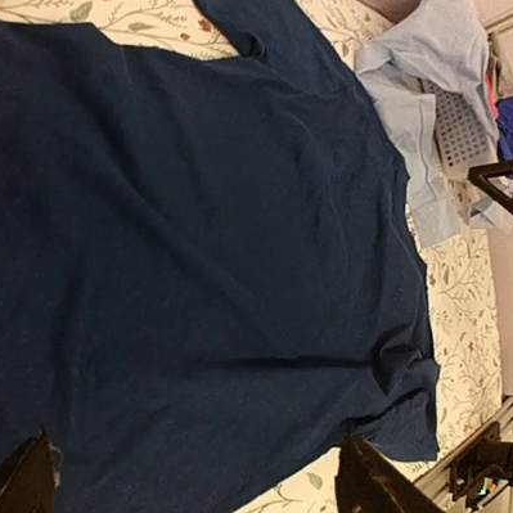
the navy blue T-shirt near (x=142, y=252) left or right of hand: left
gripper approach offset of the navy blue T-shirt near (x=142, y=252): 218 mm
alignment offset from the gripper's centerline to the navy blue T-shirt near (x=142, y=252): left: 39 mm / down: 56 mm
